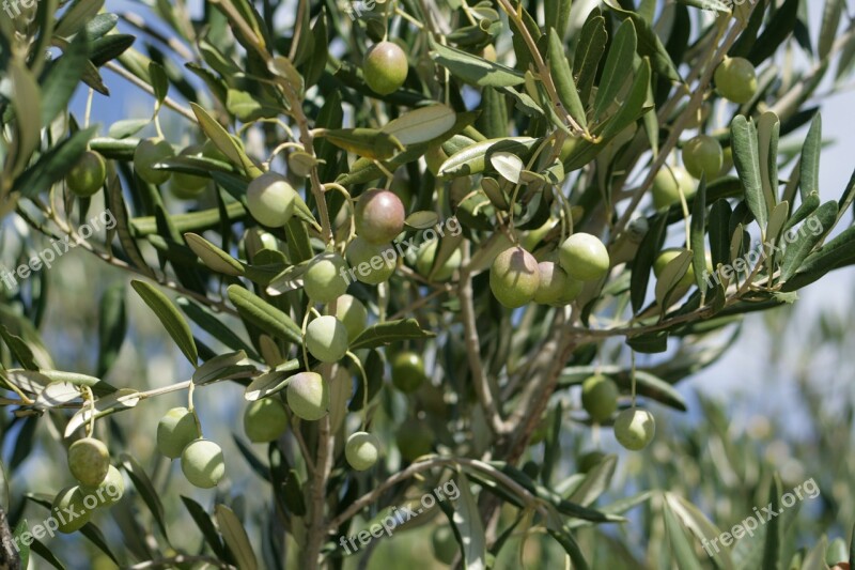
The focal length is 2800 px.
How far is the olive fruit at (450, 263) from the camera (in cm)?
123.7
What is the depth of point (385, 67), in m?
1.137
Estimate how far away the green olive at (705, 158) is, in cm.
119.5
